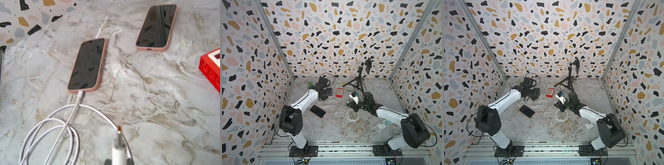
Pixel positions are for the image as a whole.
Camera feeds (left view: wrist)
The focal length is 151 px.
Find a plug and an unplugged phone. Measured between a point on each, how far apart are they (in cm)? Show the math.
Plug: at (118, 148), depth ≈ 6.5 cm
Unplugged phone: at (156, 27), depth ≈ 35.9 cm
Difference across the image ≈ 17.0 cm
Depth difference = 35.9 - 6.5 = 29.4 cm
Straight-line distance = √(difference across the image² + depth difference²) = √(17.0² + 29.4²) = 34.0 cm
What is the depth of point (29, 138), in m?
0.300
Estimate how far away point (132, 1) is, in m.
0.477
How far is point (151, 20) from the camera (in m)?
0.378
